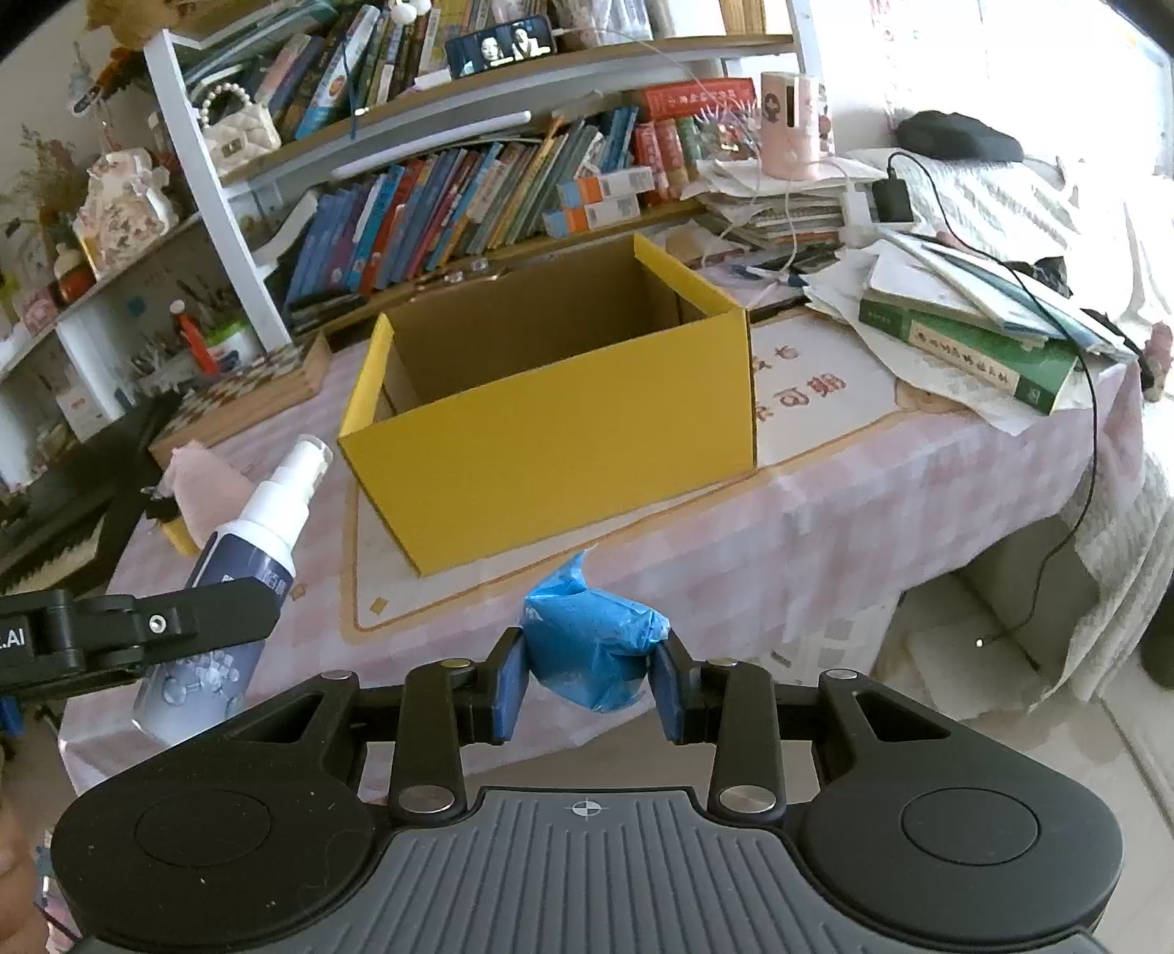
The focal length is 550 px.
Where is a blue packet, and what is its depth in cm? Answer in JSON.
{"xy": [588, 641], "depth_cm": 12.5}
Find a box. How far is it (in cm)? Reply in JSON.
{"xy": [577, 389], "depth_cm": 29.1}
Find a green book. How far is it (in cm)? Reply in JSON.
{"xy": [1033, 376], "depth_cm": 33.0}
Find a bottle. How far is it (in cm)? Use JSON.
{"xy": [185, 697], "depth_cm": 11.8}
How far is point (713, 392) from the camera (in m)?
0.312
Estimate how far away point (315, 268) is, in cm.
73.8
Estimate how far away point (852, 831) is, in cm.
4.8
